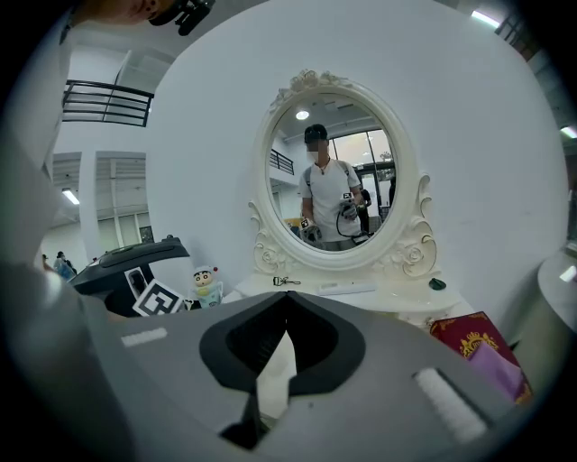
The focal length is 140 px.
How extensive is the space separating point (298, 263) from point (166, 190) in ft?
3.923

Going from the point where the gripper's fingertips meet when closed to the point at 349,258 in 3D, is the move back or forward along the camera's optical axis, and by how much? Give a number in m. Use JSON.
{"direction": "forward", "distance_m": 0.305}

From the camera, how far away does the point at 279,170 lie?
1.665 ft

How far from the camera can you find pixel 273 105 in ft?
1.321

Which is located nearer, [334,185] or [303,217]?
[334,185]

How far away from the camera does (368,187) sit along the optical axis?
0.395 meters

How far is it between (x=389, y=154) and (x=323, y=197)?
258 millimetres

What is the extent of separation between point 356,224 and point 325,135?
0.327 m

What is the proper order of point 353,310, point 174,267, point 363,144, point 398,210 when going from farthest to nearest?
point 174,267
point 363,144
point 398,210
point 353,310

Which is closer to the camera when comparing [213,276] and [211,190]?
[213,276]

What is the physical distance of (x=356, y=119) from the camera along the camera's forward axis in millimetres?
356

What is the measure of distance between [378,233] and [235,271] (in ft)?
2.148

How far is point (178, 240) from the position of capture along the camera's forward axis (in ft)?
2.261

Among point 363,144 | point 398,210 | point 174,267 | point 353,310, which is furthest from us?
point 174,267

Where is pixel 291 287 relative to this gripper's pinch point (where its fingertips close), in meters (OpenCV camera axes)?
(0.018, 0.161, 0.357)

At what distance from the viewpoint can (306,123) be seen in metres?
0.425

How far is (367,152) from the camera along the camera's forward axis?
1.226ft

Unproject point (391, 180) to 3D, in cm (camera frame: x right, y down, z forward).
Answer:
(31.7, -14.4, 34.9)

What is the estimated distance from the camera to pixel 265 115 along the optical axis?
0.428 metres

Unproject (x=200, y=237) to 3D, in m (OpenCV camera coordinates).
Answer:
(-0.536, 0.062, 0.746)

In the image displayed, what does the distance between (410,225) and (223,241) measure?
0.768 metres

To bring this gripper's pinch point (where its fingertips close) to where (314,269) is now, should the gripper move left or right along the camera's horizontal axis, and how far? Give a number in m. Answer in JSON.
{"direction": "right", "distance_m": 0.097}

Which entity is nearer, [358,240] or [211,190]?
[358,240]

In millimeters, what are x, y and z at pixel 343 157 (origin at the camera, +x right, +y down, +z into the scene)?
(186, -236, 411)

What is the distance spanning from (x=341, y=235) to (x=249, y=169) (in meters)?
0.431

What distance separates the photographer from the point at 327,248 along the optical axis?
0.481 m

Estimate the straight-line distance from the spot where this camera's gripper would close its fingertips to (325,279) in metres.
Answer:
0.393
